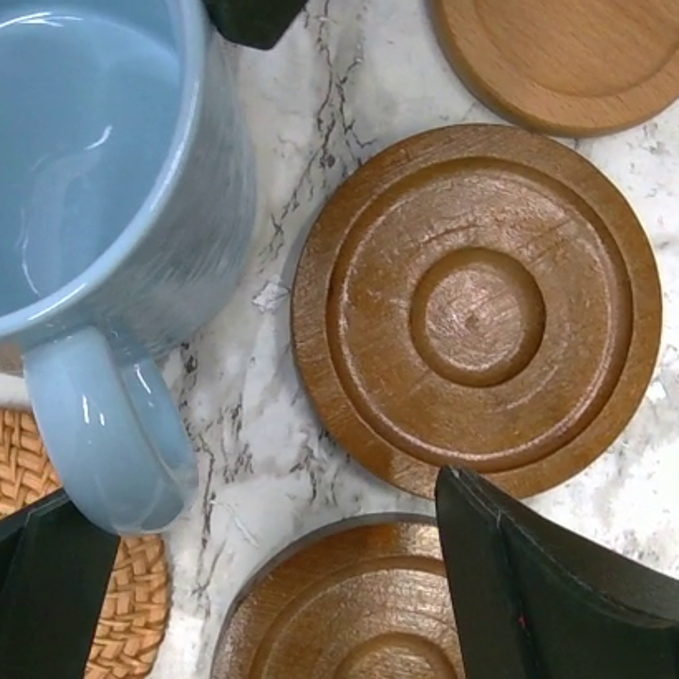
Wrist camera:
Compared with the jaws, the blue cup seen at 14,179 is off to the left.
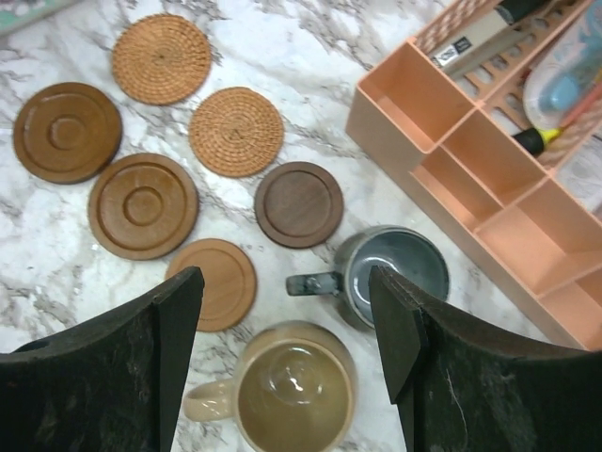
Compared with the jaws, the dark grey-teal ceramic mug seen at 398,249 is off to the right.
